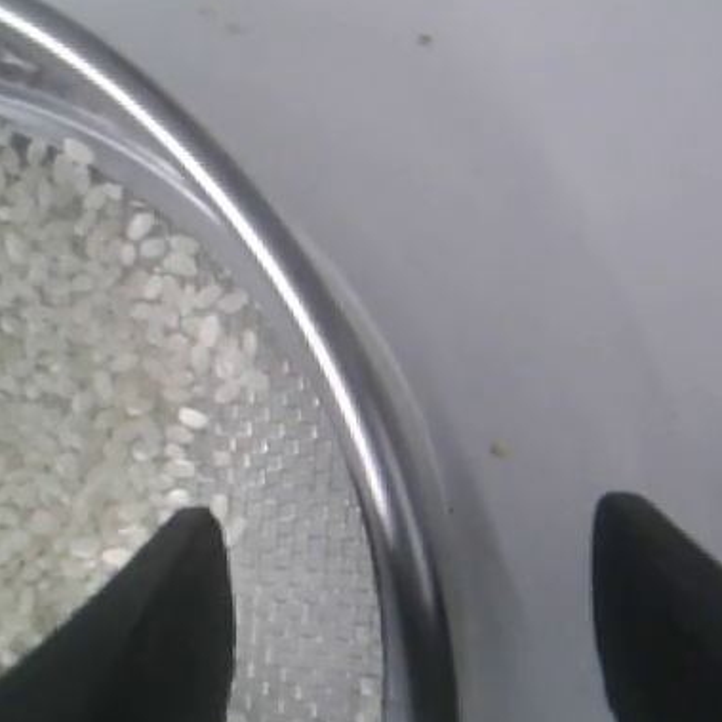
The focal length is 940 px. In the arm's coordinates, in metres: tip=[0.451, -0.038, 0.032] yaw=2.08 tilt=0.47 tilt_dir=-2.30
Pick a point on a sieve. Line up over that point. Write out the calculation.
Sieve: at (326, 494)
Going straight down, the gripper lands at: (403, 601)
Error right in the image ≈ -0.012 m
Error up in the image ≈ 0.015 m
Image right, in the arm's axes = (cos(yaw), sin(yaw)) = (cos(2.08), sin(2.08)) = (-0.487, 0.873)
Image up, in the arm's axes = (-sin(yaw), cos(yaw)) = (-0.873, -0.487)
Move = error right × image right + error up × image up = -0.012 × (-0.487, 0.873) + 0.015 × (-0.873, -0.487) = (-0.007, -0.018) m
Goal = tip + move = (0.451, -0.038) + (-0.007, -0.018) = (0.444, -0.056) m
Length of the move = √((-0.007)² + (-0.018)²) = 0.019 m
Already lined up (within 0.02 m)? 0.019 < 0.02, so yes
